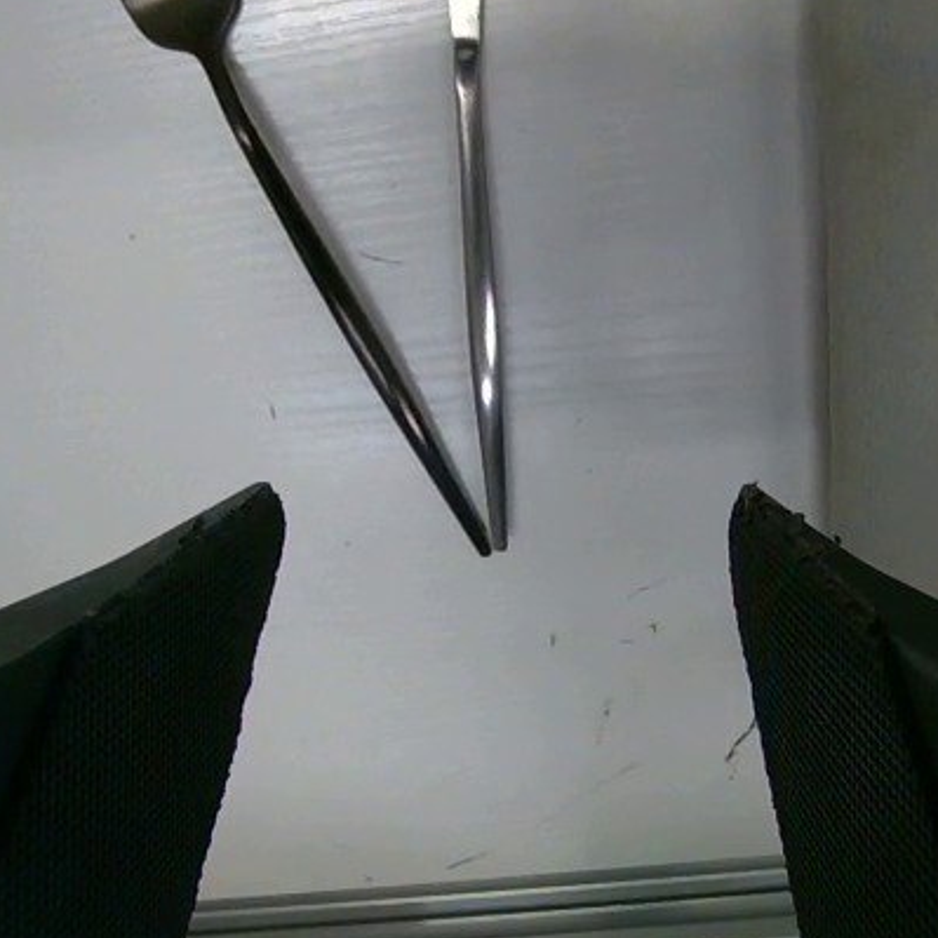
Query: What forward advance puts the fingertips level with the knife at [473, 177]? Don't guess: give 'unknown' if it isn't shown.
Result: Only counting the approach direction, the knife at [473, 177] is forward of the fingertip plane by 10.4 cm.
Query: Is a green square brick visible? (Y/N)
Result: N
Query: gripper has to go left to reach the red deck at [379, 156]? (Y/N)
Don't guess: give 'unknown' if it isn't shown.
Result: unknown
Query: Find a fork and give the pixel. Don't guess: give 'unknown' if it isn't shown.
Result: [248, 132]
